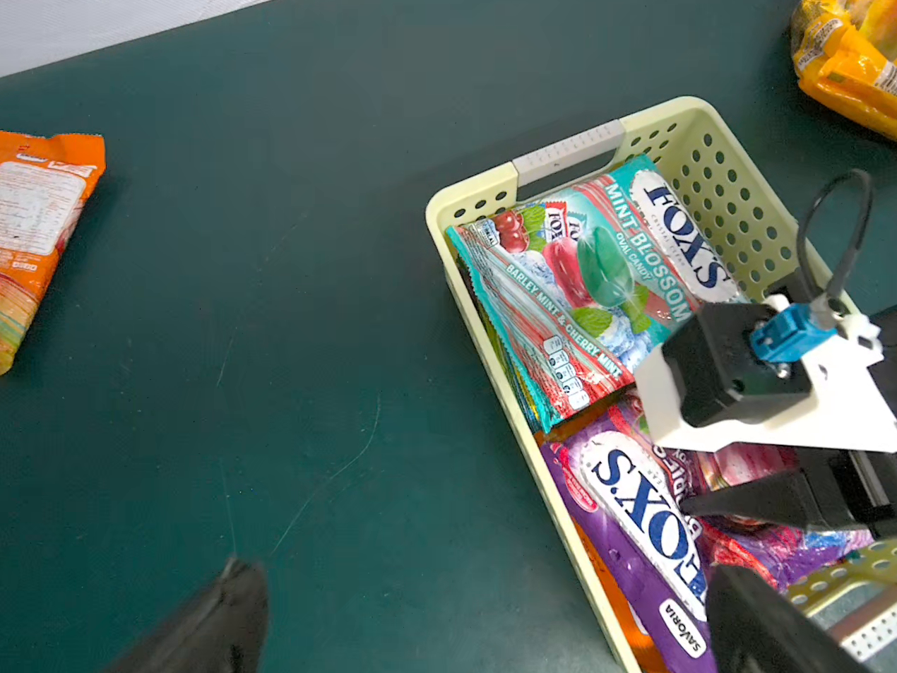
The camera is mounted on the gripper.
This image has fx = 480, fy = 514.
Which image direction, left or right, takes a centred tool toward the basket near (869, 597)? Answer: Right
Does the part of the purple candy bag near (624, 479) lie within pixel columns width / 2 to width? Answer: Yes
To blur out the part of the basket near (869, 597) for privacy, which half of the image can stay sharp, left or right? Answer: Left
